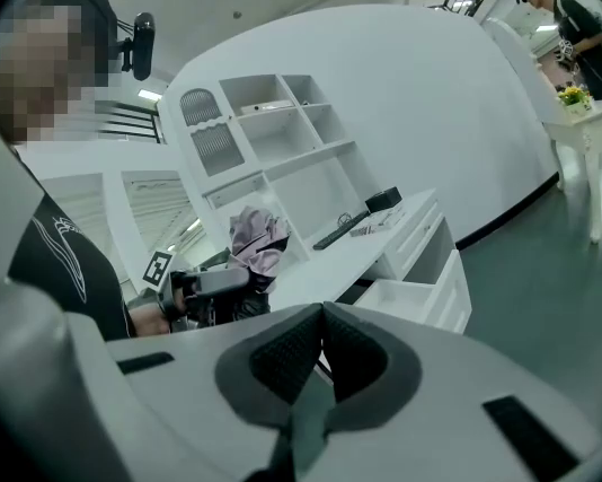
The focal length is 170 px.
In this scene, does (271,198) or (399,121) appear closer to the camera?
(271,198)

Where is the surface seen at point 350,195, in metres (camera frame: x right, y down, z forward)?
(0.391, -0.360, 1.291)

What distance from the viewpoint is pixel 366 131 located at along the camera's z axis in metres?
0.991

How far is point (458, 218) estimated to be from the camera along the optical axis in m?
1.047

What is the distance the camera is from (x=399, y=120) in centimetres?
91.4

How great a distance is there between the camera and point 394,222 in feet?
2.080

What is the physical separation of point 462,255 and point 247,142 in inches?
71.73

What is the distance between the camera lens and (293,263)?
0.968 meters

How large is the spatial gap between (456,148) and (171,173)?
3065 millimetres

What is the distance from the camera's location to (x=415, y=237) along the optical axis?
605mm

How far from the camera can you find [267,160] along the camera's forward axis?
3.389 ft

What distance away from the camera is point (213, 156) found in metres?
0.668

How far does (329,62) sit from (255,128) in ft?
2.805

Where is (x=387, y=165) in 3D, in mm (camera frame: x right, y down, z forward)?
(609, -534, 1039)

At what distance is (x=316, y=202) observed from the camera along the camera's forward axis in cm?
126.7

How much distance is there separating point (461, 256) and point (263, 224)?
1.687 metres

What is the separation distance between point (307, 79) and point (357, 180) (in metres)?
0.865

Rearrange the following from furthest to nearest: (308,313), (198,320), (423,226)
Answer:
(423,226) → (198,320) → (308,313)

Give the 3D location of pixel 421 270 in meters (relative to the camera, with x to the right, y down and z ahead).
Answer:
(0.915, 0.249, 1.125)

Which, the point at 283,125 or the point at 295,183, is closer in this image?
the point at 283,125

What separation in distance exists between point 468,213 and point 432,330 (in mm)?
1639

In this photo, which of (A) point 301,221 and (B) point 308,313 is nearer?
(B) point 308,313

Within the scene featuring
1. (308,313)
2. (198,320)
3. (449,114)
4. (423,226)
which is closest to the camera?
(308,313)
